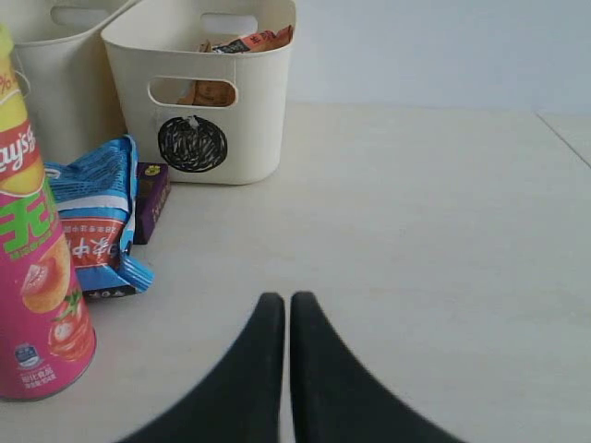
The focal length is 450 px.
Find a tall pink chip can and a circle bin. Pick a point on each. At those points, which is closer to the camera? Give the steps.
Tall pink chip can: at (48, 341), depth ≈ 25.2 cm
Circle bin: at (154, 39), depth ≈ 54.5 cm
Comparison: 25.2 < 54.5
Closer: tall pink chip can
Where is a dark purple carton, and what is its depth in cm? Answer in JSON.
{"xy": [152, 174], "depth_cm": 43.1}
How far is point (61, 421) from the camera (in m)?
0.268
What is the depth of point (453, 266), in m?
0.388
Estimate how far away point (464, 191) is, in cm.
48.4
